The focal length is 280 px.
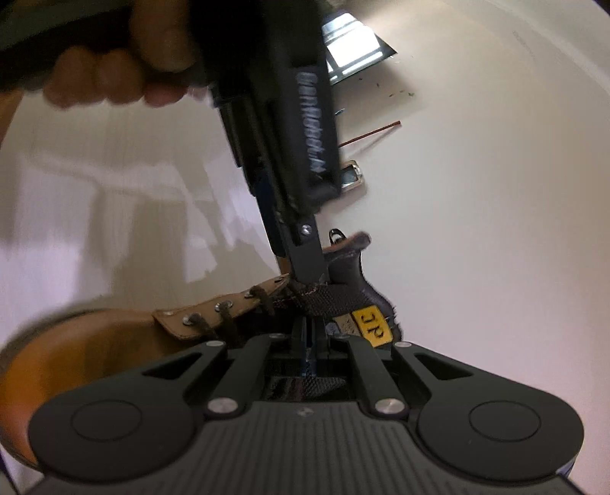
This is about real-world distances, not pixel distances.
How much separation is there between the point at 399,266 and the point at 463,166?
711mm

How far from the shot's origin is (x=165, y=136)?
1.079 feet

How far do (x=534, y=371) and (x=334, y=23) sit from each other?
325.1 centimetres

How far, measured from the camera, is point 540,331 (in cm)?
100.1

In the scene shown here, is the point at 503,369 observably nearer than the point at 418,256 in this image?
Yes

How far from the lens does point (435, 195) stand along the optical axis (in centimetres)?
146.8

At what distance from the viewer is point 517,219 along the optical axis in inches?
46.85

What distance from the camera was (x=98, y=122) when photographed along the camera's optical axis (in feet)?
0.736

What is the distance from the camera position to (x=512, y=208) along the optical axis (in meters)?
1.214

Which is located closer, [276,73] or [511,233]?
[276,73]

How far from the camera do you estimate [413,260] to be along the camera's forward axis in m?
1.466

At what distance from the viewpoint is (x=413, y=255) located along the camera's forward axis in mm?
1476

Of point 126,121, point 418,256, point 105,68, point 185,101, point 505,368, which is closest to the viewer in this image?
point 105,68

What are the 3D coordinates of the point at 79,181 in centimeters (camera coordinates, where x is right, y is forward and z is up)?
(-21.4, 19.5, 7.4)

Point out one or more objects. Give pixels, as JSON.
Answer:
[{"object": "boot", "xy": [114, 343]}]

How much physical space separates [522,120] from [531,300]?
1100 mm

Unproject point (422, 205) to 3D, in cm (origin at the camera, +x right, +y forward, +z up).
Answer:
(65.6, 150.2, 31.2)

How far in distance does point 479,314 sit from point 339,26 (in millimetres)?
2754
